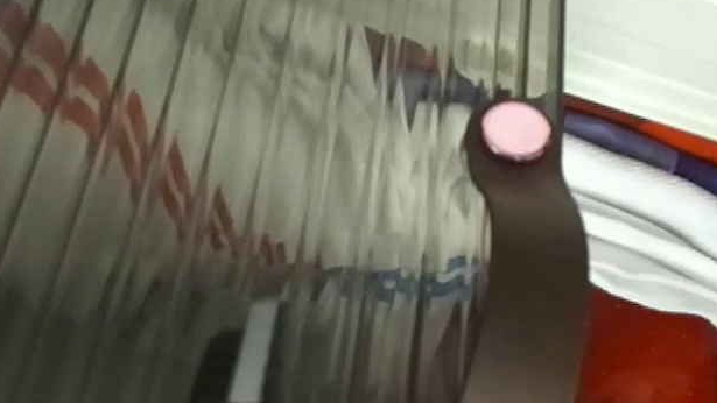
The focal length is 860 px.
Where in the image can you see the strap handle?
[534,306]

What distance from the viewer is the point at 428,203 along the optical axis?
31.0 centimetres

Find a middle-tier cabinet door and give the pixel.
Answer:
[138, 189]

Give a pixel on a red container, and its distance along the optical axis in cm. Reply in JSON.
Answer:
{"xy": [649, 362], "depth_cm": 30.1}

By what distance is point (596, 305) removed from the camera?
1.045 feet

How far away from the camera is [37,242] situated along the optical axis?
29.9 cm

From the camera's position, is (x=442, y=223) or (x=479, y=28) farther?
(x=442, y=223)

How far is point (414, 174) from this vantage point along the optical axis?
30.2 cm

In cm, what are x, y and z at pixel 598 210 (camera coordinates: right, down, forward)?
(8.1, 0.3, 28.9)

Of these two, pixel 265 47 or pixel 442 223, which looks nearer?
pixel 265 47

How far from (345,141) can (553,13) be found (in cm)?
7.9

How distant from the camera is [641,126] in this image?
0.293 m

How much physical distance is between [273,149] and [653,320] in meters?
0.150

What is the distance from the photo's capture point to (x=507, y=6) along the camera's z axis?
0.257 m

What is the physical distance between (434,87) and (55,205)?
0.135 metres

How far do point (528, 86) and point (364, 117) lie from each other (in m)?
0.058

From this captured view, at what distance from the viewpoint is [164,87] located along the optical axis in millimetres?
276

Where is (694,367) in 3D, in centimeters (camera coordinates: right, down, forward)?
(12.0, 6.0, 30.4)

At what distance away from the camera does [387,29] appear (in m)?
0.253
